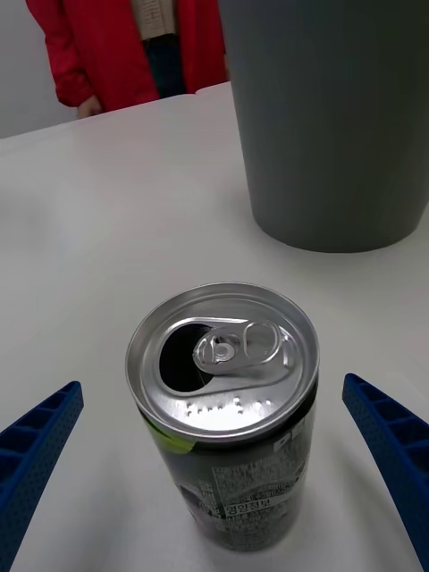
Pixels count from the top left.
**Tell me the distance between the surface at column 298, row 505 and the surface at column 206, row 203.**
approx. 12.1 inches

**What's the additional depth of the surface at column 206, row 203 compared with the surface at column 147, row 384?**
approx. 11.6 inches

**the camera and the surface at column 179, row 206 less than 8 inches apart? Return a boolean.**
false

**The surface at column 147, row 384 to the surface at column 190, row 518, how far?**
approx. 3.8 inches

**From the camera, how far is the surface at column 298, row 505?**
approx. 5.7 inches

**Compute the depth of the surface at column 245, row 248 in camera coordinates.**
approx. 12.3 inches

